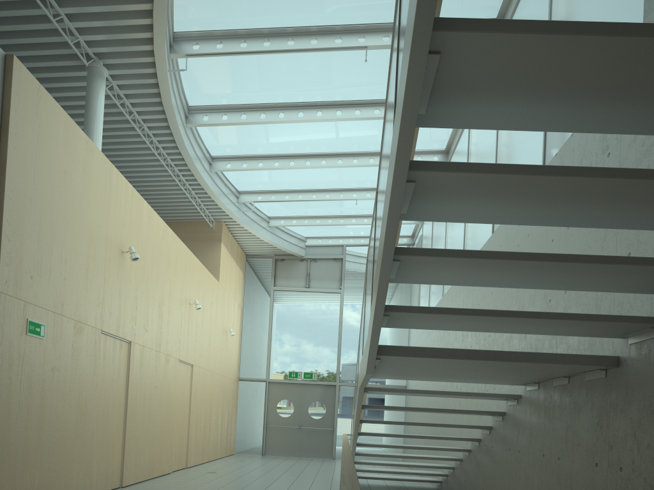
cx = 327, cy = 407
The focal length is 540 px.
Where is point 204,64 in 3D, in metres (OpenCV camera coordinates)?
(-1.68, -4.71, 7.44)

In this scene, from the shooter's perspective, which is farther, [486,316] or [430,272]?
[486,316]

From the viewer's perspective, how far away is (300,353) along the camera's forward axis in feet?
50.3

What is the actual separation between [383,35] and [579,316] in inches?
229

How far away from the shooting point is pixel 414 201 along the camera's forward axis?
7.26ft

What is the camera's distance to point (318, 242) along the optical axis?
15368 millimetres

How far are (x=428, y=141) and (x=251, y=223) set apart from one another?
4.74 metres

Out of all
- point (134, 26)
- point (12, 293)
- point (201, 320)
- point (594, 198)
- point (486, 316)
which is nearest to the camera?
point (594, 198)

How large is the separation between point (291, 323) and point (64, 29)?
9628mm

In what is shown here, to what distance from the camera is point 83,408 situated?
20.6 feet

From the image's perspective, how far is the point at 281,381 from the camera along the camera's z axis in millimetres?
15280

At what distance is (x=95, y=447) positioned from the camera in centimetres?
668

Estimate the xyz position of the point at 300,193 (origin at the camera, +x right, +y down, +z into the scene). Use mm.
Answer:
(-585, -4722, 11981)

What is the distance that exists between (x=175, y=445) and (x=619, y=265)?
859 cm

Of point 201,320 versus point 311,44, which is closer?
point 311,44

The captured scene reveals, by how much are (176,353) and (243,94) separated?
13.9ft

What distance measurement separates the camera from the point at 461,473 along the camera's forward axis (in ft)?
25.1

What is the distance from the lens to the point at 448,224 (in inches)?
392

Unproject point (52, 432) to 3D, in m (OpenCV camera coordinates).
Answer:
(-2.85, 0.27, 5.62)

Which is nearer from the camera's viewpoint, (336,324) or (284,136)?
(284,136)

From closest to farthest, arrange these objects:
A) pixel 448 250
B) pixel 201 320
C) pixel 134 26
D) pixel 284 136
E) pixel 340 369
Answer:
1. pixel 448 250
2. pixel 134 26
3. pixel 284 136
4. pixel 201 320
5. pixel 340 369

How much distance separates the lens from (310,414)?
1532cm

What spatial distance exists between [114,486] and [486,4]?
7589 mm
